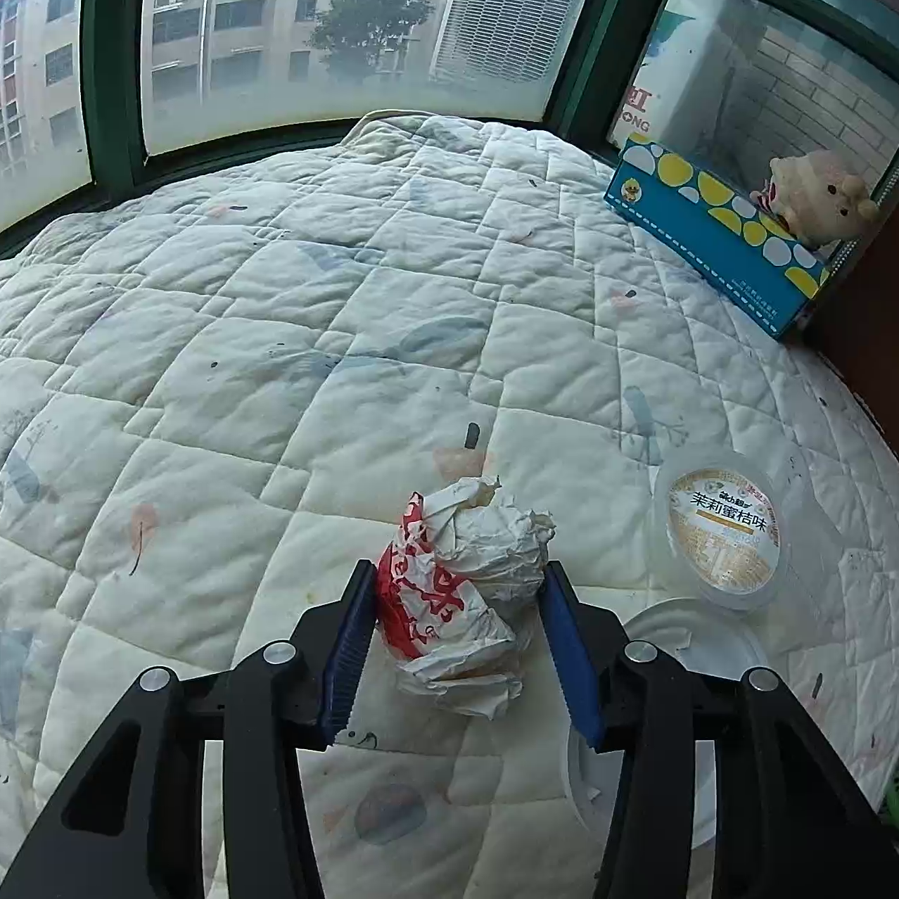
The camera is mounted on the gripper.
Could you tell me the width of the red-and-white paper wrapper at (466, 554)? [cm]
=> Approx. 3.9 cm.
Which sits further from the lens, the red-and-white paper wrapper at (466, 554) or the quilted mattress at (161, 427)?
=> The quilted mattress.
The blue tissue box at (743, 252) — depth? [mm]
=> Approx. 276 mm.
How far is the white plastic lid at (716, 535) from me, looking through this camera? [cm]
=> Approx. 13.9 cm.
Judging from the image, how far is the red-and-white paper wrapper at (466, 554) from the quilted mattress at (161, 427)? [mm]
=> Approx. 137 mm.
